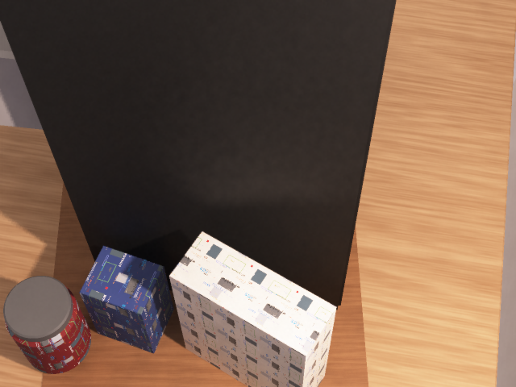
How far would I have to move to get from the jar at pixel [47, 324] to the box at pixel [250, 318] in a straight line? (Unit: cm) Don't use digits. twenty-four centimetres
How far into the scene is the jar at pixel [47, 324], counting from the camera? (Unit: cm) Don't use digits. ninety-six centimetres
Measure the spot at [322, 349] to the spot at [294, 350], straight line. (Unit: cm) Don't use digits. eight centimetres
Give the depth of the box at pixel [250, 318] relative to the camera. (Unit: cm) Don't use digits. eighty-seven centimetres
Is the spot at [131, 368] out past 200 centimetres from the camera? nope
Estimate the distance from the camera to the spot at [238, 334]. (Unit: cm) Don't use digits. ninety-one centimetres
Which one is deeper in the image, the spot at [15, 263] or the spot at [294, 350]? the spot at [15, 263]
